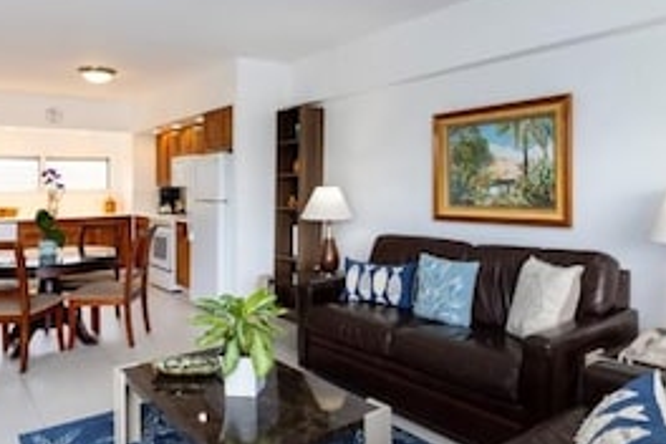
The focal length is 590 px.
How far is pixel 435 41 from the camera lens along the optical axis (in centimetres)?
400

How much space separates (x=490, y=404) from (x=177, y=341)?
2728 mm

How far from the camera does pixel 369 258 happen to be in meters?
4.49

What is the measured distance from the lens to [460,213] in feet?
13.2

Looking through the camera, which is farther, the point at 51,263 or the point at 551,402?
the point at 51,263

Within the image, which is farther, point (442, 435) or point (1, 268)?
point (1, 268)

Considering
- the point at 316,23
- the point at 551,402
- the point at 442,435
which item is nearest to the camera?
the point at 551,402

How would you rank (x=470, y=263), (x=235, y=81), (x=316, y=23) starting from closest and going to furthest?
(x=470, y=263)
(x=316, y=23)
(x=235, y=81)

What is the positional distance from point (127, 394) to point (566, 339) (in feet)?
6.53

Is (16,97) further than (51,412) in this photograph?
Yes

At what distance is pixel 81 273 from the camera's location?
16.1 feet

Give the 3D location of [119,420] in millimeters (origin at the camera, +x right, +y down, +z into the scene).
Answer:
(-1003, 916, 2650)

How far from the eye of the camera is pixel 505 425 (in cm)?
266

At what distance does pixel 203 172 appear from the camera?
5.63 meters

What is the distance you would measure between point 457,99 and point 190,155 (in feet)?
10.4

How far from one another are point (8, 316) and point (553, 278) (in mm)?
3396

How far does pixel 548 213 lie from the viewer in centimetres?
355

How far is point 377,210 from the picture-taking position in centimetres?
469

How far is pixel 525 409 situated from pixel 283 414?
108 centimetres

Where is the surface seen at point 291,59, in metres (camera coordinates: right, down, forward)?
(-0.42, -1.48, 5.35)

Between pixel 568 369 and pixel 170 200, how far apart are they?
501 centimetres

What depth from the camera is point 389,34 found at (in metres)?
4.37

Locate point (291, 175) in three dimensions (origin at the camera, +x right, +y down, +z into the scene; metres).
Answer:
(-0.41, -0.42, 5.21)
